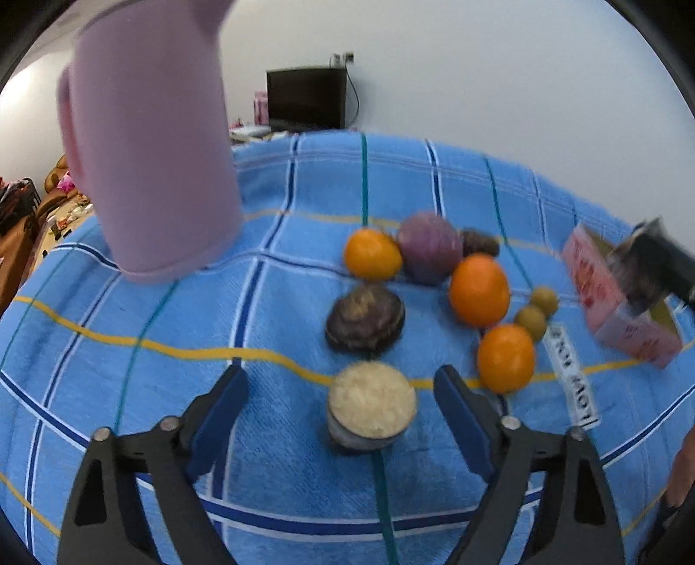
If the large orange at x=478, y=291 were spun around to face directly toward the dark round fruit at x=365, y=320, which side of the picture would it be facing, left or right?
Left

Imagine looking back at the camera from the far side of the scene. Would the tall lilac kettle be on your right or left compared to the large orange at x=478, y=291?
Right

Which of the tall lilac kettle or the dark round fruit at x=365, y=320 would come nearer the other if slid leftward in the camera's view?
The dark round fruit

